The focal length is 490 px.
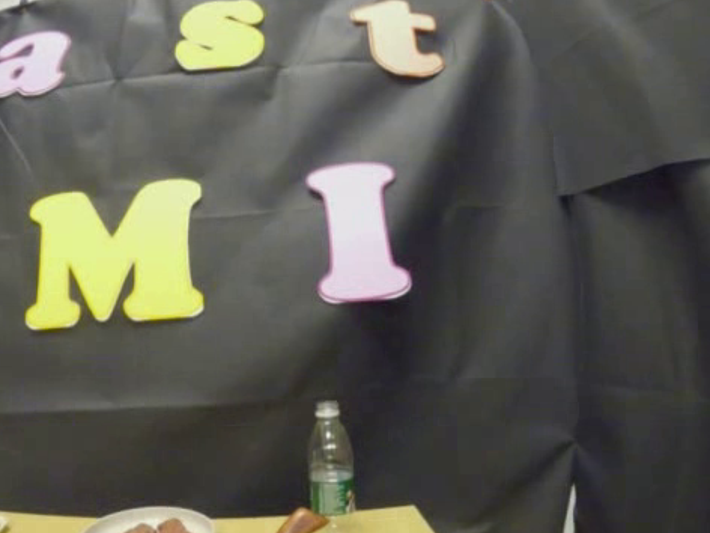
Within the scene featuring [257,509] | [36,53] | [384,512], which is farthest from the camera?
[36,53]

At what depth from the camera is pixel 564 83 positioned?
97.5cm

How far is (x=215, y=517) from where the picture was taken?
769 mm

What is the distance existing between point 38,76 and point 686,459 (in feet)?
5.311

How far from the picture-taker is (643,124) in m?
0.762

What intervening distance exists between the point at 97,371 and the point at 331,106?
779mm

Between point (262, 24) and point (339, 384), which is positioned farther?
point (262, 24)

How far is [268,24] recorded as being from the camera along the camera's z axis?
1046 millimetres

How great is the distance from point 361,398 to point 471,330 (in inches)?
10.80

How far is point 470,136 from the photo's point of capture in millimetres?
1040

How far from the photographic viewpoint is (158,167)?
914 millimetres

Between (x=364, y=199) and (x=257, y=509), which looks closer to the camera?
(x=257, y=509)

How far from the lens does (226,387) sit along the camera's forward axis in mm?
828

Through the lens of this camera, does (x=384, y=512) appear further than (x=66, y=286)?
No

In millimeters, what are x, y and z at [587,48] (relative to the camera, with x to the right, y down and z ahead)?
(509, -583, 880)

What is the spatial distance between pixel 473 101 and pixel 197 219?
675 mm

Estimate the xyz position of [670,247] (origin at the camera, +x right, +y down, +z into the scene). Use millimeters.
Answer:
(557, -75, 731)

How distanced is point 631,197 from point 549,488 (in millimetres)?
716

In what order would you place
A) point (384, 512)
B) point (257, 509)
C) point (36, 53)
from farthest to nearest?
point (36, 53)
point (257, 509)
point (384, 512)

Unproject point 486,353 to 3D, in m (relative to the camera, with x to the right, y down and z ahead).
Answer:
(0.270, 0.190, 0.945)

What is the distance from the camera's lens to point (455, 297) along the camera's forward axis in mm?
974

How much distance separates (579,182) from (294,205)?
603 millimetres

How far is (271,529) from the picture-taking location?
2.097ft
